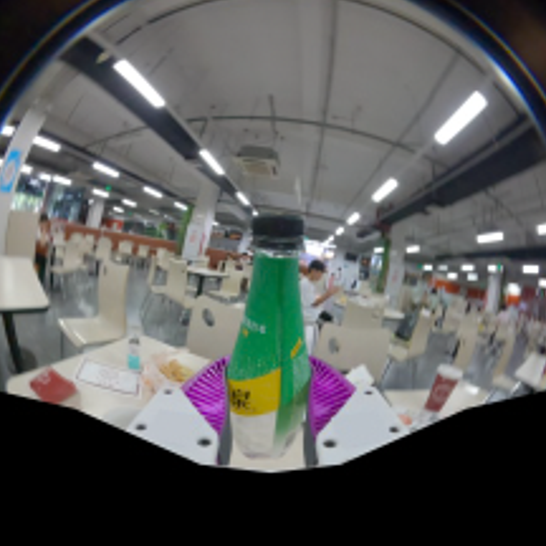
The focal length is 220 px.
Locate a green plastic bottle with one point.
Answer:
[269,345]

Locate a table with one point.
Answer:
(89,382)

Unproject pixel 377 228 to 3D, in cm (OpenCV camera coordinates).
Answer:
(328.5, -138.1, 627.7)

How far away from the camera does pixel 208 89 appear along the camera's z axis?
251.7 centimetres

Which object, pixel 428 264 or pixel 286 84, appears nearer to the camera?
pixel 286 84

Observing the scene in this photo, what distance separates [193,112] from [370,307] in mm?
4284

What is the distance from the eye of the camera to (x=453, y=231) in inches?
189.97

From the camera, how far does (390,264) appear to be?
601.5cm

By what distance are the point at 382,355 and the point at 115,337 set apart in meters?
1.358

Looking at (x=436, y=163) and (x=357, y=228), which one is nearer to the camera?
(x=436, y=163)

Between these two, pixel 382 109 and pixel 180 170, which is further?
pixel 180 170

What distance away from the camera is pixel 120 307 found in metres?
1.041

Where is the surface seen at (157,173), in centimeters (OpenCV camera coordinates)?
(-341.4, -296.4, 542.2)

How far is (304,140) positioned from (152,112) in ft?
9.122

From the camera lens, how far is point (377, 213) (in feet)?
19.895

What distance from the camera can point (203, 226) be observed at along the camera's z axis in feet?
19.002

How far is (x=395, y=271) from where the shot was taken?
6016mm

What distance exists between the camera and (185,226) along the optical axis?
6050 mm

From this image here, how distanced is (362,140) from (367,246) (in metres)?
4.873
